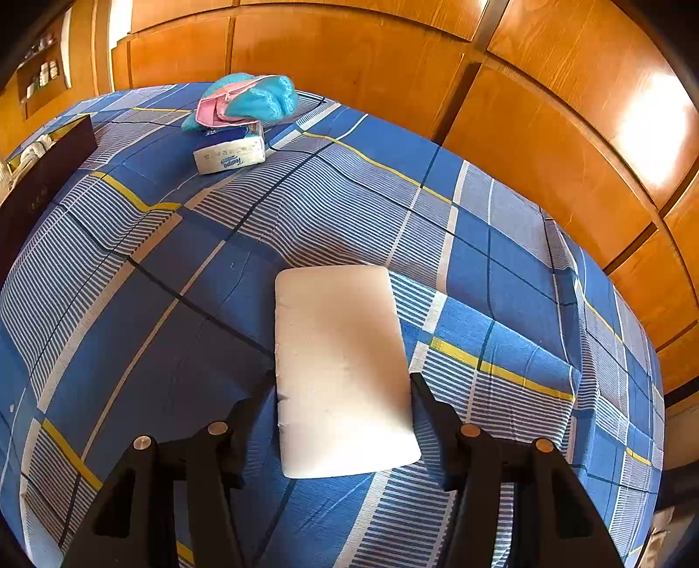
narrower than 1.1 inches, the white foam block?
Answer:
no
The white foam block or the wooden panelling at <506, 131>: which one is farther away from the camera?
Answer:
wooden panelling
